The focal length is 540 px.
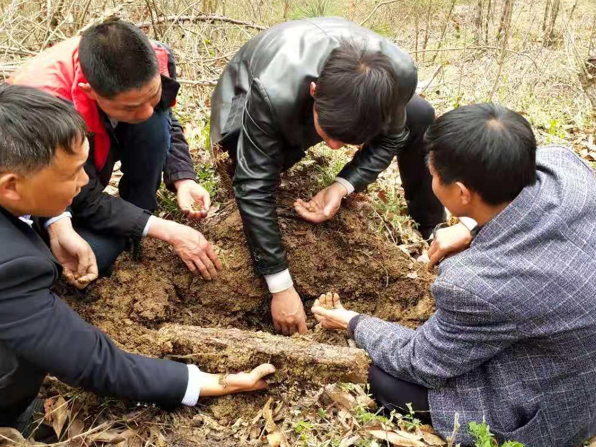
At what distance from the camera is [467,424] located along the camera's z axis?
230cm

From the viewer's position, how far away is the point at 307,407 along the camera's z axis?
2.45 meters

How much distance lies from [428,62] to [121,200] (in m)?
5.51

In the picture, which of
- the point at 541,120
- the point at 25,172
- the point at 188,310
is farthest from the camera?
the point at 541,120

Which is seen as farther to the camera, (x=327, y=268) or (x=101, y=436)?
(x=327, y=268)

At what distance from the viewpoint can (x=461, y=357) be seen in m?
2.18

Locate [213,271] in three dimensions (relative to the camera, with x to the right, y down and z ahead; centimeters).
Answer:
(-46, 26, 291)

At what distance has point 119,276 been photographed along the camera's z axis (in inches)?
112

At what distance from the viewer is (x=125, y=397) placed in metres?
2.25

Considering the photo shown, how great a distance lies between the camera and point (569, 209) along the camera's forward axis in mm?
2068

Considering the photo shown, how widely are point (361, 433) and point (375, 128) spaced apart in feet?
4.42

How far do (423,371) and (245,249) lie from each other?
1211mm

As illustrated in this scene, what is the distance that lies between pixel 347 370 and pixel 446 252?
975 millimetres

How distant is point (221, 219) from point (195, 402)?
3.79 feet

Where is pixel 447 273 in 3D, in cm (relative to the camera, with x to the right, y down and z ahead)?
(59, 20, 212)

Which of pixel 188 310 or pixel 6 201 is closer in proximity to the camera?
pixel 6 201

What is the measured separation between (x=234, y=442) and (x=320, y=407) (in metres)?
0.44

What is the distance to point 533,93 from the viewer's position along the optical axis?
19.4 ft

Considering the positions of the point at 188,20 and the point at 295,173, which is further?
the point at 188,20

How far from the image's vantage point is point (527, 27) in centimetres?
846

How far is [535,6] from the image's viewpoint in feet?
29.9

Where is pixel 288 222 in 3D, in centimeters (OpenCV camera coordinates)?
(-6, -1, 310)

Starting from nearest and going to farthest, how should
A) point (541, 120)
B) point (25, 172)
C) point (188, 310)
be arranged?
point (25, 172) < point (188, 310) < point (541, 120)
